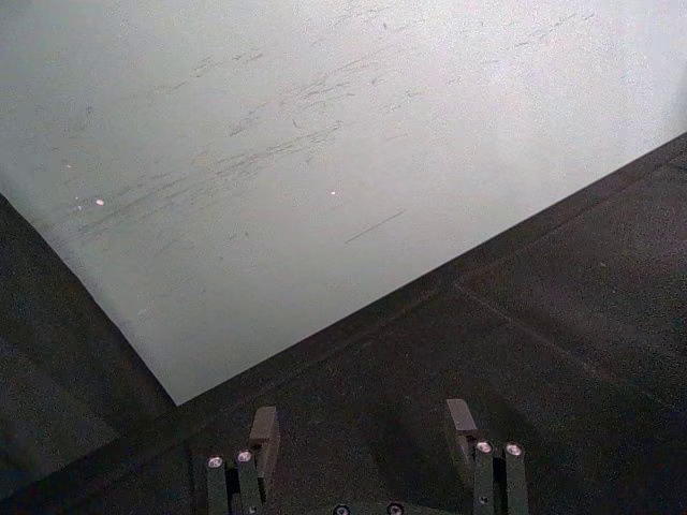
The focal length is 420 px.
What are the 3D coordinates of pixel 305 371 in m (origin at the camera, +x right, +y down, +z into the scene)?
(-0.037, 0.111, 0.390)

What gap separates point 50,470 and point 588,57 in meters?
1.104

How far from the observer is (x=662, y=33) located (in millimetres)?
852

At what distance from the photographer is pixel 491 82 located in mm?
756

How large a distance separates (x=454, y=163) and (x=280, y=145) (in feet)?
1.063

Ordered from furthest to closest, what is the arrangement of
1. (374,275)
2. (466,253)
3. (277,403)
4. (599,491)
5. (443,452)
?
(374,275)
(466,253)
(277,403)
(443,452)
(599,491)

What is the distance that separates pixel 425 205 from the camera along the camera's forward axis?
0.786 metres

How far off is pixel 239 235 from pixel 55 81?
319 mm

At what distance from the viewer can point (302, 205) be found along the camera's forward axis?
0.707m

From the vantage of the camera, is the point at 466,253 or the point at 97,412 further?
the point at 97,412

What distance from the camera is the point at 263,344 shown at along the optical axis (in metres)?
0.758

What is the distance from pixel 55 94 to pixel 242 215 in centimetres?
29.2

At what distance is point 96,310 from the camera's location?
2.000 ft

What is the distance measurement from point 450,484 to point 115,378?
54.7 cm

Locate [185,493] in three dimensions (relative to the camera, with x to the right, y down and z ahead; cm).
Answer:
(-12.2, 18.5, 32.0)

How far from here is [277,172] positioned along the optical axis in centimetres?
67.7

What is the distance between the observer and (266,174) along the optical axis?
2.206 ft

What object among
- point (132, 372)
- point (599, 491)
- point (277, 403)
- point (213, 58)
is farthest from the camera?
point (132, 372)

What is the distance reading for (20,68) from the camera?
0.533 metres

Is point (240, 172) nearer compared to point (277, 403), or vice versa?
point (277, 403)

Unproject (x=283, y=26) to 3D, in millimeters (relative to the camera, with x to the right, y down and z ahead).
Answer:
(-90, -331, 618)

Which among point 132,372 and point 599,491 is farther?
point 132,372

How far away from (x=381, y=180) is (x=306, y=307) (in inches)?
10.32
